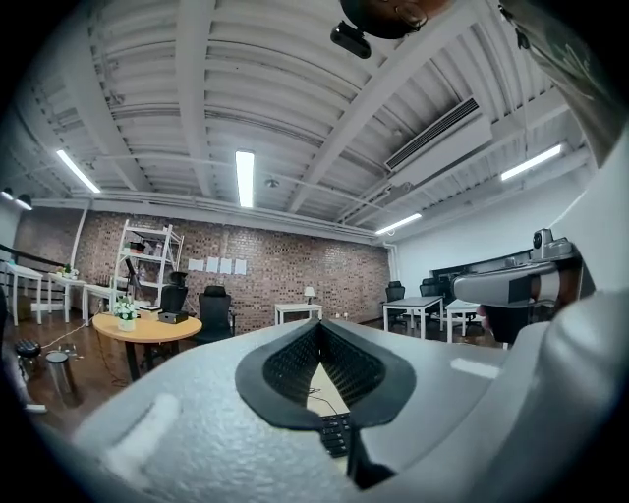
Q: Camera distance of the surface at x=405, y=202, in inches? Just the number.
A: 126.8
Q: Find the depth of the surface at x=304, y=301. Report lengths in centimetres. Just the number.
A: 321.4
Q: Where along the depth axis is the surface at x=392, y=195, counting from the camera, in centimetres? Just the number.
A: 267.8
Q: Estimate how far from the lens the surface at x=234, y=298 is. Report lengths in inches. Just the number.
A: 101.7
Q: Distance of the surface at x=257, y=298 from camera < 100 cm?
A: no
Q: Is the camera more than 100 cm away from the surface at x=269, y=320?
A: yes
